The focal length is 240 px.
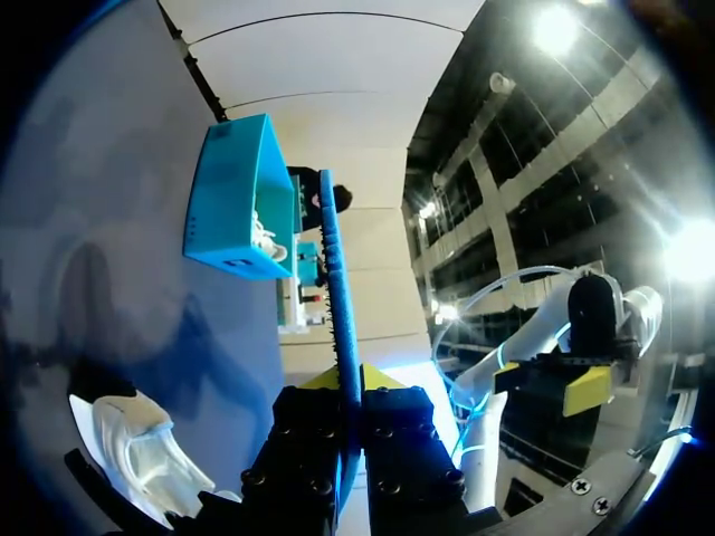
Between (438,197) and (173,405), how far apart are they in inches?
239.05

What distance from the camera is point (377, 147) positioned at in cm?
230.9

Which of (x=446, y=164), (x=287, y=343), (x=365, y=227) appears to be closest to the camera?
(x=287, y=343)

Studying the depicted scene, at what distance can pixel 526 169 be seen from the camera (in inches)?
113.12

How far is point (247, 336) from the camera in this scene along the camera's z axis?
0.62m

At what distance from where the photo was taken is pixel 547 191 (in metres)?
2.60

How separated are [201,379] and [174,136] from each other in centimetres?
44.3

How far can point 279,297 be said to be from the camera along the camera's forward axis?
2.06 metres

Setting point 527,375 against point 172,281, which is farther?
point 172,281

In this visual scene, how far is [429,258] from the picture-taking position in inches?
229.96

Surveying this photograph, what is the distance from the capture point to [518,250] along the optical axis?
333.1 cm

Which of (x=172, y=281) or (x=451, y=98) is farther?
(x=451, y=98)

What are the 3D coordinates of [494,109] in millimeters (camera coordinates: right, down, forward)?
(2728, -3215, 3201)

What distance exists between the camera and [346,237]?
2.75 meters

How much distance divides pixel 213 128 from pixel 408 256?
2.50 metres

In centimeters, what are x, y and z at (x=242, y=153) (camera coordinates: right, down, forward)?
(-21.0, -22.4, 36.4)

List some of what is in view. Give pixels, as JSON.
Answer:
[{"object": "insole", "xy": [339, 324]}, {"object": "shoe", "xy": [140, 458]}]

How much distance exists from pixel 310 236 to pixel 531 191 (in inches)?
137.85
